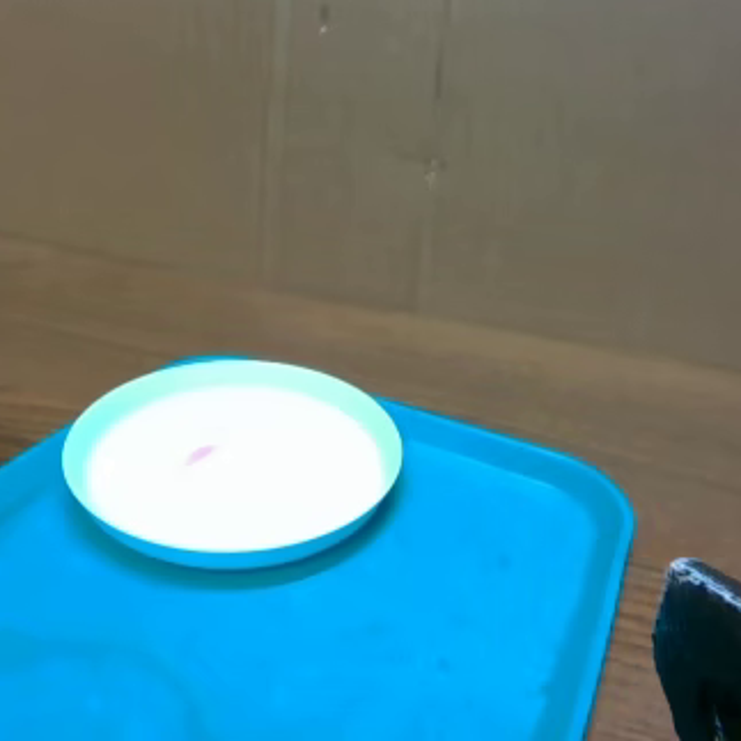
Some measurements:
[request] Relative to the plate located at <235, 462>, is steering to the left a move away from or toward it?
[reply] Toward.
[request] If the camera turned toward the plate located at <235, 462> and badly overshot, from which edge of the view would the plate located at <235, 462> leave, left or right?
[reply] Right.
[request] Which half of the photo should I crop off to keep the part of the tray located at <489, 581>, left or right?
[reply] Left.
